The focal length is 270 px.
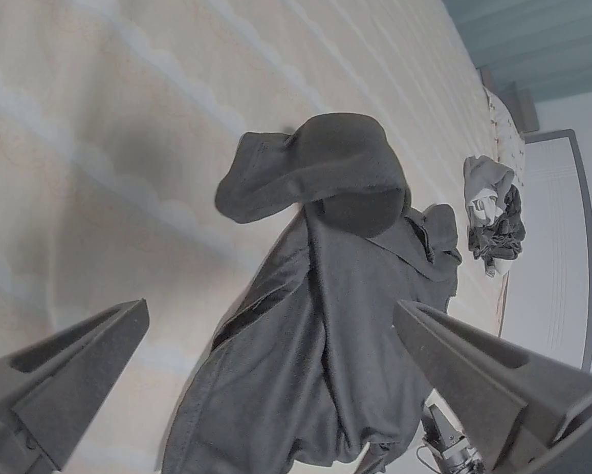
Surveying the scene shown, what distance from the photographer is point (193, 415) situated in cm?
14.9

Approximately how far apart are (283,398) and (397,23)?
1.829 ft

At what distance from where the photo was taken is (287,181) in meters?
0.162

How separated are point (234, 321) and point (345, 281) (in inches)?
4.38

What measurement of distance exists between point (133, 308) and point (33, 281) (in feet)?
0.222

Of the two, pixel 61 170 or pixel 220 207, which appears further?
pixel 220 207

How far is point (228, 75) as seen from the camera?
156 mm

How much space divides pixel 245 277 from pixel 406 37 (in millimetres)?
500

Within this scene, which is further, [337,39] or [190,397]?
[337,39]

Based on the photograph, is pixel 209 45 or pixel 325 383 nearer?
pixel 209 45

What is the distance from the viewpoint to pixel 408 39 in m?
0.387

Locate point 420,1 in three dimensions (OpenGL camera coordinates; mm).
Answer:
(361, 604, -500)

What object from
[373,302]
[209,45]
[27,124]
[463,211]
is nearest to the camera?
[27,124]

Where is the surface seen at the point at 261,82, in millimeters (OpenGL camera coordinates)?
(-25, 116, -176)

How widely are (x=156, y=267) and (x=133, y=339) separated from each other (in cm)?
5.8

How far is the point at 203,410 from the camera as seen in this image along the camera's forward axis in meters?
0.154

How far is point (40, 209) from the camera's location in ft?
0.305

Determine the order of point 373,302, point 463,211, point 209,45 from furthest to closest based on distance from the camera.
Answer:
1. point 463,211
2. point 373,302
3. point 209,45

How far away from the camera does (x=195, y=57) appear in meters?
0.137

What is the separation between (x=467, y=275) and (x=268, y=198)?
63.8 centimetres

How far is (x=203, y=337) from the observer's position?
15.9 centimetres

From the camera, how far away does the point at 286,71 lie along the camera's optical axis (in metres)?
0.192

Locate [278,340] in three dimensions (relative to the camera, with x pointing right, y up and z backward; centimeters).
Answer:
(-1.2, -7.8, -19.7)
